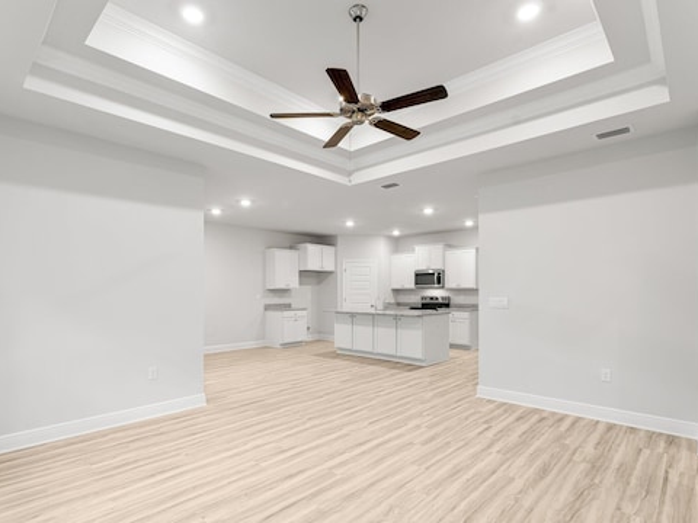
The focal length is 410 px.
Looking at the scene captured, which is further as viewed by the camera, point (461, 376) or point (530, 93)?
point (461, 376)

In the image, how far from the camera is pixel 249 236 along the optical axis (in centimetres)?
927

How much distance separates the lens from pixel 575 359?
4354 millimetres

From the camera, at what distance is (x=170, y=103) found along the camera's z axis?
3466 millimetres

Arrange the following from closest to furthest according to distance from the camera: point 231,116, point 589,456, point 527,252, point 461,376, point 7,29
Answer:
1. point 7,29
2. point 589,456
3. point 231,116
4. point 527,252
5. point 461,376

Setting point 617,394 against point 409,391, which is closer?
point 617,394

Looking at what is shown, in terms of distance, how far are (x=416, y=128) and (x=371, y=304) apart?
258 inches

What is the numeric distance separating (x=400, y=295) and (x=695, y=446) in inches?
295

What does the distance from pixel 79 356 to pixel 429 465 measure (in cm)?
312

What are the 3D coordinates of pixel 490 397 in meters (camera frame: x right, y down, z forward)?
(1.65, 1.59, 4.90)

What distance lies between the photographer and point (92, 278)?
372cm

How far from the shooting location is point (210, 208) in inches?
279

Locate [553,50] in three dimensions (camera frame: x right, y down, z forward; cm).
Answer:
(162, -168, 334)

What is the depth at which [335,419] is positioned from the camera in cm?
410

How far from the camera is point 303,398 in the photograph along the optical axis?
483 centimetres

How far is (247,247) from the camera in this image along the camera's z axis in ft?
30.2

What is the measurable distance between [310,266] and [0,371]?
6985 mm

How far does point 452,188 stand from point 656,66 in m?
2.80

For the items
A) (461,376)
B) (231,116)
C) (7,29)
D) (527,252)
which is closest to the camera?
(7,29)

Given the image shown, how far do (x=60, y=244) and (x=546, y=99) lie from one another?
4.44 meters

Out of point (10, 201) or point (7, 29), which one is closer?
point (7, 29)

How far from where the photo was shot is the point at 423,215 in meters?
7.91

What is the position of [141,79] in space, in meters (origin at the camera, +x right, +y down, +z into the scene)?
(-1.63, -1.43, 3.19)
